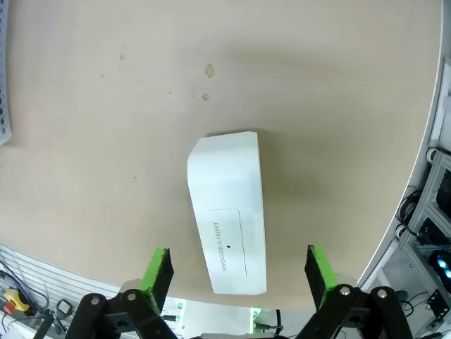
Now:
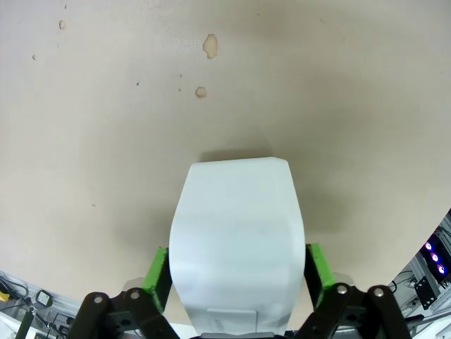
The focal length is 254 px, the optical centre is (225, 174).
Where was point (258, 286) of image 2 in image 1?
[234, 184]
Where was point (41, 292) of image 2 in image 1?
[62, 301]
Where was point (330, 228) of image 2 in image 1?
[302, 193]
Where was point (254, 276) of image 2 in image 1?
[231, 176]
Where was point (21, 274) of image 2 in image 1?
[55, 258]
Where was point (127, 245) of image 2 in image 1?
[154, 212]
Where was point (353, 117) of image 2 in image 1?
[301, 106]
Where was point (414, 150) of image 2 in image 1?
[355, 127]
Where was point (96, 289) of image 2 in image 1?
[123, 264]
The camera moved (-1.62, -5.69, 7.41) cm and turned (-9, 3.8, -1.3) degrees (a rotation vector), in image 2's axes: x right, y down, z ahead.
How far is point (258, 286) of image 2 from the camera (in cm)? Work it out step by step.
In image 1: (234, 184)
Lens distortion: too large to triangulate
Depth by eye ≈ 8.1 cm
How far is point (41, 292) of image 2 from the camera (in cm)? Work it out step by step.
In image 1: (62, 301)
Lens distortion: too large to triangulate
Depth by eye ≈ 52.8 cm
